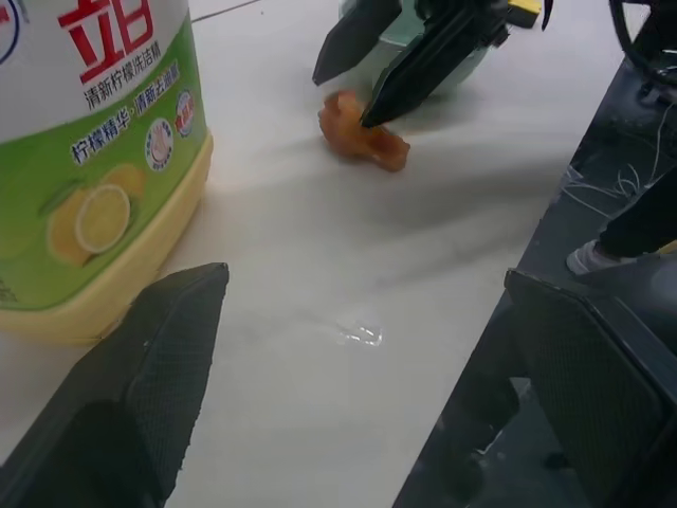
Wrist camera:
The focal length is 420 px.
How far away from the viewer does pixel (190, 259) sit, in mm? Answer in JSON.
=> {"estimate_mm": 237}
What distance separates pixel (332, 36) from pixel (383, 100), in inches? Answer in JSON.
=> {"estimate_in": 2.4}
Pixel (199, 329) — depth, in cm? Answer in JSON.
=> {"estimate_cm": 8.2}
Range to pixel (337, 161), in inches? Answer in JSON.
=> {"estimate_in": 11.9}
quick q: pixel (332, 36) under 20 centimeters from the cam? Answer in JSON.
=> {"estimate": false}
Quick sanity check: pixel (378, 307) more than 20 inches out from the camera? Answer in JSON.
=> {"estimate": false}
